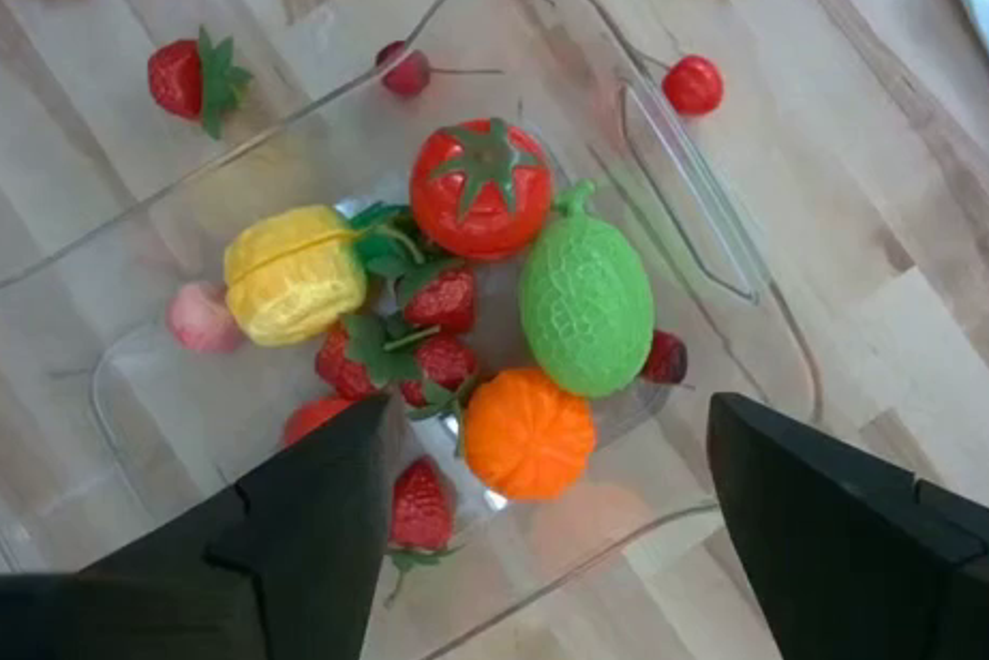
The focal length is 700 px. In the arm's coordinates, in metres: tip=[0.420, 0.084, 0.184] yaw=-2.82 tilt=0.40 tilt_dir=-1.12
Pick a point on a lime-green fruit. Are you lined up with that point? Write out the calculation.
Lime-green fruit: at (585, 294)
Spot straight below the gripper: (553, 369)
Offset right in the image ≈ 0.011 m
Offset up in the image ≈ 0.027 m
Image right, in the arm's axes = (cos(yaw), sin(yaw)) = (cos(-2.82), sin(-2.82)) = (-0.949, -0.316)
Image up, in the arm's axes = (-sin(yaw), cos(yaw)) = (0.316, -0.949)
Move = offset right × image right + offset up × image up = 0.011 × (-0.949, -0.316) + 0.027 × (0.316, -0.949) = (-0.002, -0.029) m
Goal = tip + move = (0.420, 0.084) + (-0.002, -0.029) = (0.418, 0.055) m
Length of the move = √((-0.002)² + (-0.029)²) = 0.029 m
Lined up (within 0.02 m)? 0.029 ≥ 0.02, so no
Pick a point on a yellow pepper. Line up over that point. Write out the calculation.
Yellow pepper: at (290, 264)
Spot straight below the gripper: (553, 369)
Offset right in the image ≈ -0.097 m
Offset up in the image ≈ 0.039 m
Image right, in the arm's axes = (cos(yaw), sin(yaw)) = (cos(-2.82), sin(-2.82)) = (-0.949, -0.316)
Image up, in the arm's axes = (-sin(yaw), cos(yaw)) = (0.316, -0.949)
Move = offset right × image right + offset up × image up = -0.097 × (-0.949, -0.316) + 0.039 × (0.316, -0.949) = (0.104, -0.006) m
Goal = tip + move = (0.420, 0.084) + (0.104, -0.006) = (0.524, 0.078) m
Length of the move = √(0.104² + (-0.006)²) = 0.104 m
Already lined up (within 0.02 m)? 0.104 ≥ 0.02, so no
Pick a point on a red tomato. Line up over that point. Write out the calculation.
Red tomato: at (480, 170)
Spot straight below the gripper: (553, 369)
Offset right in the image ≈ -0.027 m
Offset up in the image ≈ 0.071 m
Image right, in the arm's axes = (cos(yaw), sin(yaw)) = (cos(-2.82), sin(-2.82)) = (-0.949, -0.316)
Image up, in the arm's axes = (-sin(yaw), cos(yaw)) = (0.316, -0.949)
Move = offset right × image right + offset up × image up = -0.027 × (-0.949, -0.316) + 0.071 × (0.316, -0.949) = (0.048, -0.059) m
Goal = tip + move = (0.420, 0.084) + (0.048, -0.059) = (0.468, 0.025) m
Length of the move = √(0.048² + (-0.059)²) = 0.076 m
Already lined up (within 0.02 m)? 0.076 ≥ 0.02, so no
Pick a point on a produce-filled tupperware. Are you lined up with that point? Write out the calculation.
Produce-filled tupperware: at (39, 431)
Spot straight below the gripper: (553, 369)
Offset right in the image ≈ -0.221 m
Offset up in the image ≈ -0.030 m
Image right, in the arm's axes = (cos(yaw), sin(yaw)) = (cos(-2.82), sin(-2.82)) = (-0.949, -0.316)
Image up, in the arm's axes = (-sin(yaw), cos(yaw)) = (0.316, -0.949)
Move = offset right × image right + offset up × image up = -0.221 × (-0.949, -0.316) + (-0.030) × (0.316, -0.949) = (0.200, 0.098) m
Goal = tip + move = (0.420, 0.084) + (0.200, 0.098) = (0.620, 0.182) m
Length of the move = √(0.200² + 0.098²) = 0.223 m
Lined up (within 0.02 m)? 0.223 ≥ 0.02, so no
